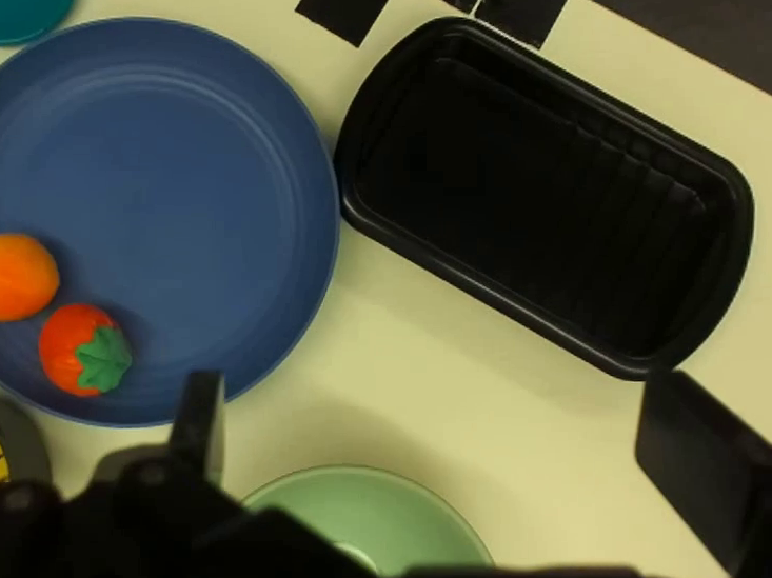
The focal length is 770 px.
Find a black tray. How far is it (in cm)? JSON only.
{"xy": [545, 197], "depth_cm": 49.9}
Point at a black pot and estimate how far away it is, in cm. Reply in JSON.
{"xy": [27, 443], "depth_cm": 46.1}
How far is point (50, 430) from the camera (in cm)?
48.6
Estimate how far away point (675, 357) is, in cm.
46.7
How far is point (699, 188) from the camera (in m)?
0.493
